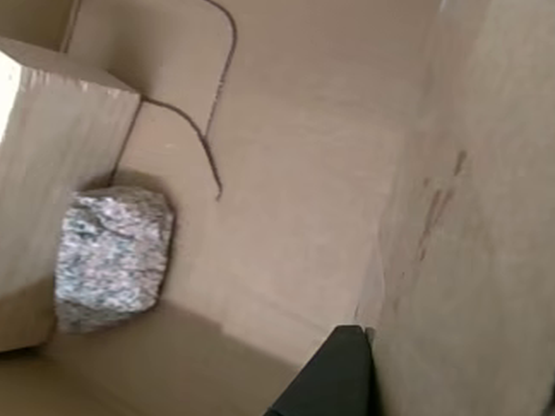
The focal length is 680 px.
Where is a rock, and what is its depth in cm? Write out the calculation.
Location: (115, 243)
Opposite edges: (104, 327), (122, 186)
Span in pixels = √((122 − 104)² + (327 − 186)²) = 142 px
Physical span ≈ 5.6 cm
Distance = focal length × physical span ÷ span in pixels = 680 × 5.6 ÷ 142 = 26.8 cm
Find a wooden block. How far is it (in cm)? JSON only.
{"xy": [31, 129], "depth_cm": 24.0}
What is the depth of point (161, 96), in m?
0.28
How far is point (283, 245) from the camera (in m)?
0.25
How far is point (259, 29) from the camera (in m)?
0.26
